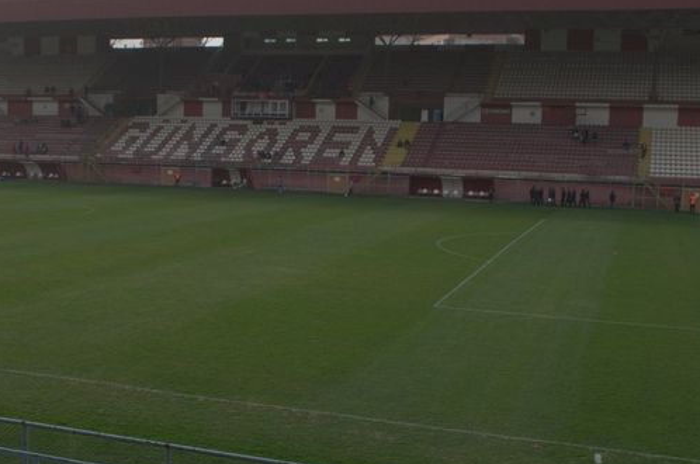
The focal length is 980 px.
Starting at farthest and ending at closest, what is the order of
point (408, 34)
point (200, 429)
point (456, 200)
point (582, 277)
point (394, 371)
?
point (408, 34)
point (456, 200)
point (582, 277)
point (394, 371)
point (200, 429)

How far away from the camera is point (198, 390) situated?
17795 mm

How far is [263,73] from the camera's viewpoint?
7565cm

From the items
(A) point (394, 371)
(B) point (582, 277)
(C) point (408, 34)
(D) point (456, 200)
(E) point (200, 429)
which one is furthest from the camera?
(C) point (408, 34)

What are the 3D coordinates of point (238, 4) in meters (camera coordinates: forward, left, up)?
(63.20, 7.18, 14.51)

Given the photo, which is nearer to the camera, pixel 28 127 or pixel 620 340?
pixel 620 340

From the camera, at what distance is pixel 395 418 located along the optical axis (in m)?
16.7

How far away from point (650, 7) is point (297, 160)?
2320 centimetres

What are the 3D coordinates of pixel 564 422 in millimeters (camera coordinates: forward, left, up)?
(16873, -3597, -3219)

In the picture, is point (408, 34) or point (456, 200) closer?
point (456, 200)

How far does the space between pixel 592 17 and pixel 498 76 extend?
23.5ft

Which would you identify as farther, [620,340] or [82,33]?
[82,33]

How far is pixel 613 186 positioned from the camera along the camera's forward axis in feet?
191

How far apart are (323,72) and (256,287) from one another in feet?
160

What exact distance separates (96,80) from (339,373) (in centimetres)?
6261

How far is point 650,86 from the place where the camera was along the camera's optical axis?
216 feet

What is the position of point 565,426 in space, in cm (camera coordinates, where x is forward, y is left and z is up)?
(1668, -358, -325)

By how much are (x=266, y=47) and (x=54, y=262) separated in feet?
165

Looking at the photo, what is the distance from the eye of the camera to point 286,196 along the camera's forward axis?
59226 millimetres

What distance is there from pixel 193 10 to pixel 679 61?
32.1 metres

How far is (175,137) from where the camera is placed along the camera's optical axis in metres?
69.5

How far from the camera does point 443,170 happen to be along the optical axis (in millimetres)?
61237

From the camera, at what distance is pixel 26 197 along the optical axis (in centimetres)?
5339
